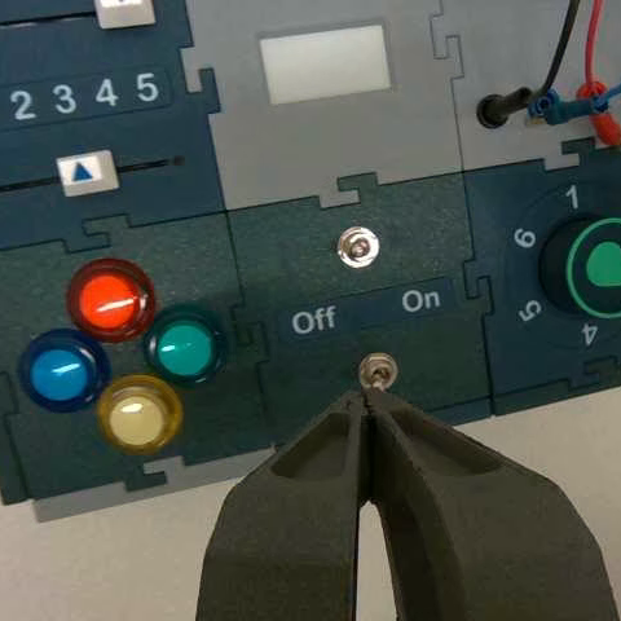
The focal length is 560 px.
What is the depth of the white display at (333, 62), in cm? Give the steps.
Actual size: about 4.9 cm
Edge pixels: (264, 72), (387, 56)
Size in the image = sqrt((387 - 264)^2 + (72 - 56)^2) = 124 px
Distance = focal length * actual size / size in the image = 560 * 4.9 / 124 = 22.1 cm
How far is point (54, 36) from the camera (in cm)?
19.7
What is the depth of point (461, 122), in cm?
22.7
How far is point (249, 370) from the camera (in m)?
0.228
